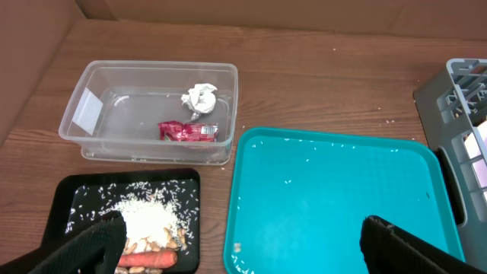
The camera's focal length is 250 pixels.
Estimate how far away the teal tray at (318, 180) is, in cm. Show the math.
Physical size ≈ 41.4 cm
Edge pixels: (230, 200), (448, 200)
Size in pixels = 448 - 230 = 218 px
Depth = focal length * physical size / size in pixels = 250 * 41.4 / 218 = 47.5 cm
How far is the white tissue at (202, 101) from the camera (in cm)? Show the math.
Physical size ≈ 6.3 cm
Edge pixels: (195, 86), (208, 113)
Size in pixels = sqrt((208 - 195)^2 + (113 - 86)^2) = 30 px
Depth = focal length * physical size / size in pixels = 250 * 6.3 / 30 = 52.5 cm
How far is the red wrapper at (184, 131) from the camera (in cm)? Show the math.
Physical size ≈ 11.5 cm
Edge pixels: (160, 129), (216, 134)
Size in pixels = sqrt((216 - 160)^2 + (134 - 129)^2) = 56 px
Depth = focal length * physical size / size in pixels = 250 * 11.5 / 56 = 51.3 cm
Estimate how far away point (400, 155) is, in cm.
51.9
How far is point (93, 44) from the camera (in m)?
0.68
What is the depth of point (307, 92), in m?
0.60
